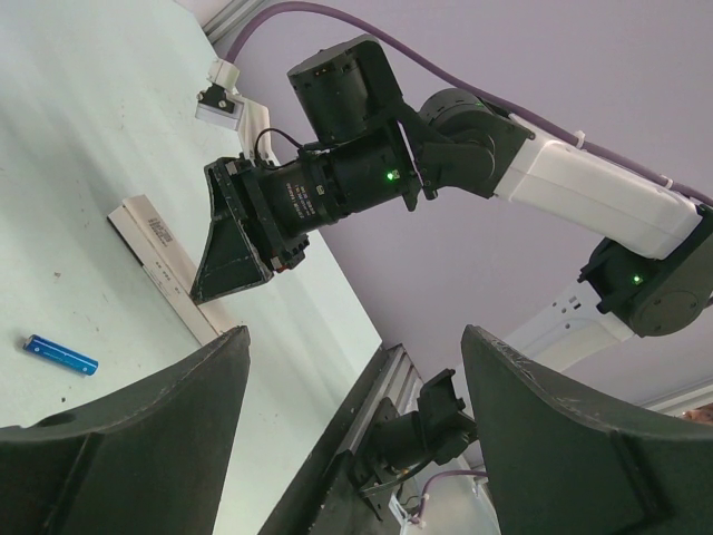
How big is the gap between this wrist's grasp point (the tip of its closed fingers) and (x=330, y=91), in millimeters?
205

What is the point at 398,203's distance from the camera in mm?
825

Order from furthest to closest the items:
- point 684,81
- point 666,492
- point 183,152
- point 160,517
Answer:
point 684,81 > point 183,152 > point 160,517 > point 666,492

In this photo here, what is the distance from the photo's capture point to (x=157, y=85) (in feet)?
1.816

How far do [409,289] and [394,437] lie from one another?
356 mm

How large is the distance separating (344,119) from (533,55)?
56.4cm

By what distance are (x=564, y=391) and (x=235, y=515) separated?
332 millimetres

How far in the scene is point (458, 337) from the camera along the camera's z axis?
84.7cm

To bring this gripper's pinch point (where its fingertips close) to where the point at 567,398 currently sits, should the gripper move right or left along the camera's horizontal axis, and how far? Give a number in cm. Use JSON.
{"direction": "right", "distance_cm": 4.3}

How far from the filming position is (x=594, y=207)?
35.3 cm

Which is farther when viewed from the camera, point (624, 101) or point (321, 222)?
point (624, 101)

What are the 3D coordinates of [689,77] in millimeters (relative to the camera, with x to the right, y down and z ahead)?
(507, -299, 666)

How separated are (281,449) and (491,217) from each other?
0.549 m

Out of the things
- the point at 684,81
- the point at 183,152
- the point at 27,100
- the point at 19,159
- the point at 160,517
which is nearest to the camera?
the point at 160,517

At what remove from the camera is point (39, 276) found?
295mm

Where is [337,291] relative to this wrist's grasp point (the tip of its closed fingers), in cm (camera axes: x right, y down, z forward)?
(-3.8, 1.7, 58.7)

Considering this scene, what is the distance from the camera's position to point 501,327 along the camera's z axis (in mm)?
820

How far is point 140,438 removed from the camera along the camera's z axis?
0.245 feet

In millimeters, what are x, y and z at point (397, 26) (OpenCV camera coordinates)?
(65, -433, 764)

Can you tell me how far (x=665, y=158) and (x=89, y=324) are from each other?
0.817 metres

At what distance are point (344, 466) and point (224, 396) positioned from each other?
0.412 m

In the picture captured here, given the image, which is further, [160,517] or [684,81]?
[684,81]

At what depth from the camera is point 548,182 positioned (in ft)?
1.116

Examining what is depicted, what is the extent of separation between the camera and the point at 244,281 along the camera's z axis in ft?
1.193

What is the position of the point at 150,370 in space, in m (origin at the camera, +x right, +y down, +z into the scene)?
(-0.163, 0.077, 0.336)

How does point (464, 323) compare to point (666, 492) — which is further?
point (464, 323)

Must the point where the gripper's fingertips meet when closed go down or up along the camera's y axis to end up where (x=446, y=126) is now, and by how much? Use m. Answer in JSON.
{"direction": "up", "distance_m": 0.122}
